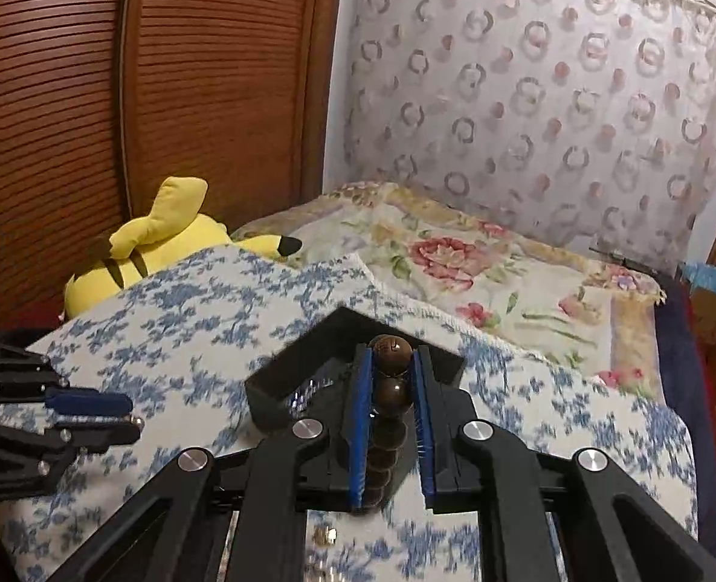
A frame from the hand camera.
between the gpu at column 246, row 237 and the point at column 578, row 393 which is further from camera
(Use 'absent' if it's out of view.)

absent

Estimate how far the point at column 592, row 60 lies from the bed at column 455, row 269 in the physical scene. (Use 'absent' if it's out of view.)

1.433 meters

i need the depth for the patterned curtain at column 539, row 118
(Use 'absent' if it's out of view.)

1.645 meters

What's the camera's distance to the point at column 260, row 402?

0.258 meters

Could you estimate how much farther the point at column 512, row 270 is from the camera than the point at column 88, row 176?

0.411 meters

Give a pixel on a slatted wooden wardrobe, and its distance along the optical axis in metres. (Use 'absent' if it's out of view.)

column 122, row 70, 0.632 meters

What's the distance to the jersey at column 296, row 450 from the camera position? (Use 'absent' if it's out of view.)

absent

